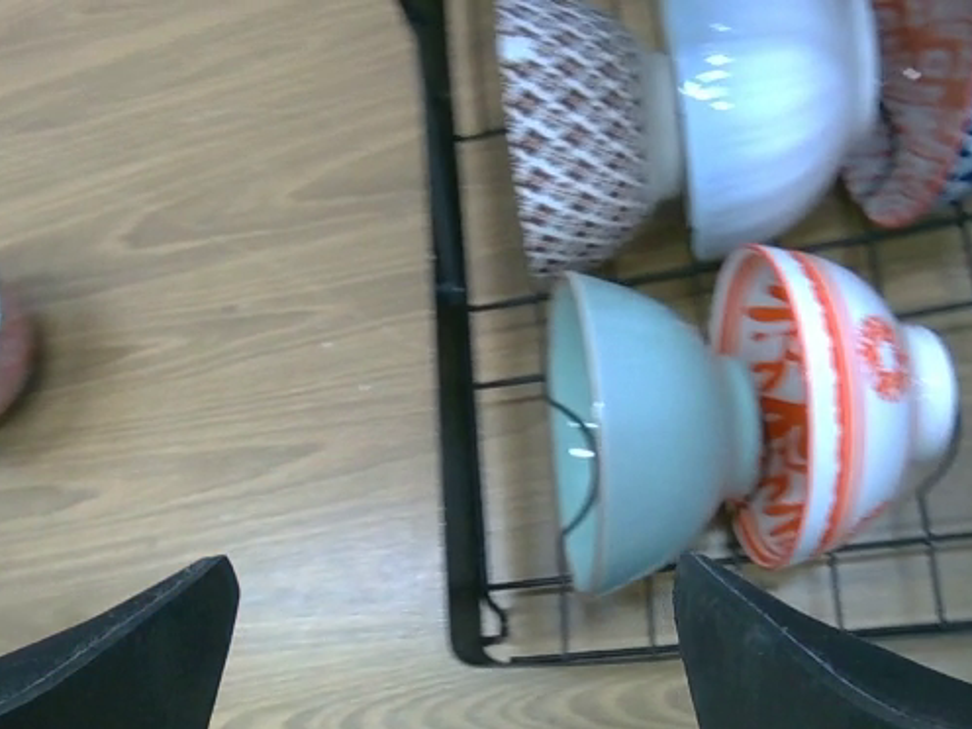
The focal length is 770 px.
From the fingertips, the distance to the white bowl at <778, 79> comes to 20 cm.
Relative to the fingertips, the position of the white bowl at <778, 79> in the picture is higher.
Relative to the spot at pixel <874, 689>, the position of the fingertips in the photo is higher.
